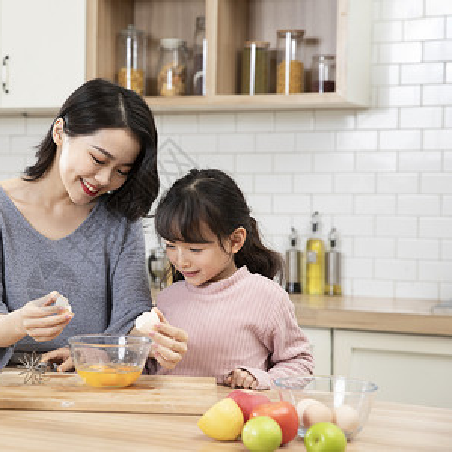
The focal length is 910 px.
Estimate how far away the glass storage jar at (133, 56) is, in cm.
423.8
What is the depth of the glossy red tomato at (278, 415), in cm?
164.4
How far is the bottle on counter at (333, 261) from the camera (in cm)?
412.1
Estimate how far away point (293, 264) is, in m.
4.172
